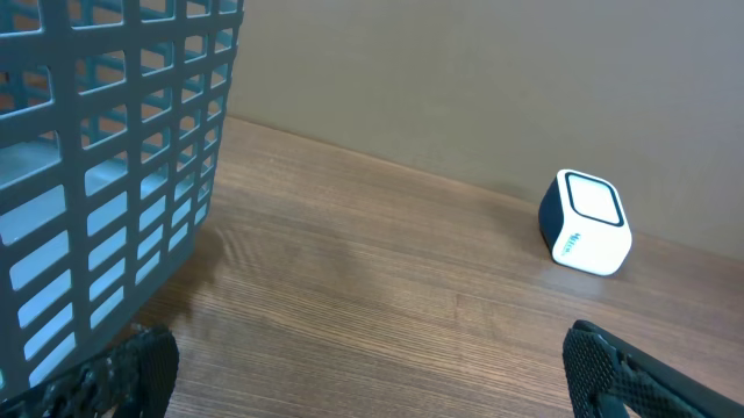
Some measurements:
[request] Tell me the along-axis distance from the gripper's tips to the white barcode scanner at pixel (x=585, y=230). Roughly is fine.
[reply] 13 in
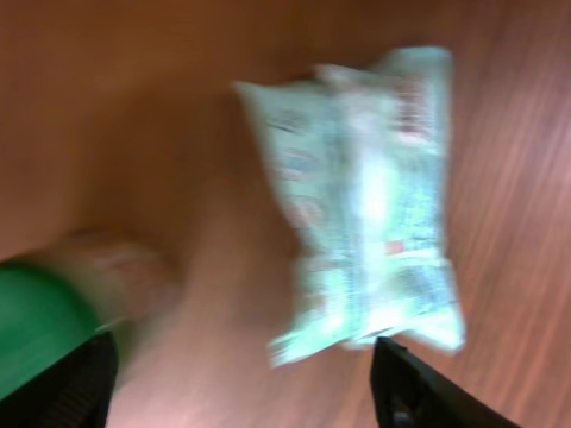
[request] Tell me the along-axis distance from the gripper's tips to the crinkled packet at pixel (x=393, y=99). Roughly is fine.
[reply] 3 in
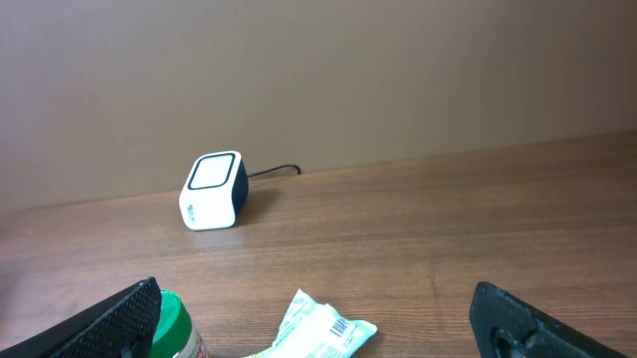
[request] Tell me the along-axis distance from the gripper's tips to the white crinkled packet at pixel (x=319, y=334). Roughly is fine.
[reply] 5 in
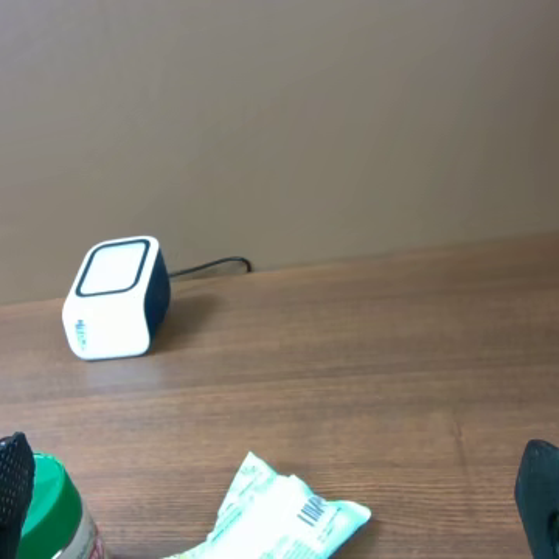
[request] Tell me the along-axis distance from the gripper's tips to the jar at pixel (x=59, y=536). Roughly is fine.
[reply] 3 in
